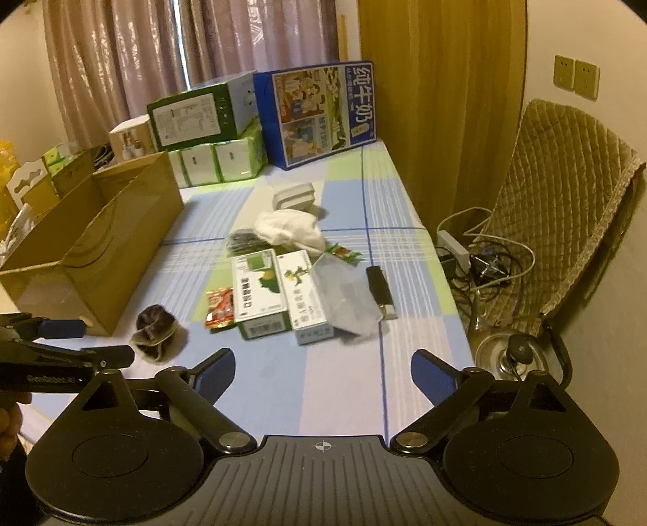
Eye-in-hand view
Between pixel x=151, y=93 and pixel x=312, y=168, the lens is nearest to pixel x=312, y=168.
Between pixel x=398, y=427 and pixel x=342, y=318, the lens is nearest to pixel x=398, y=427.
Between pixel x=97, y=115 and pixel x=195, y=348, the lens is nearest to pixel x=195, y=348.
Looking through the camera, pixel x=188, y=340 is about 33 cm away.
As the crow flies, pixel x=97, y=115 to pixel x=188, y=340 is 200 cm.
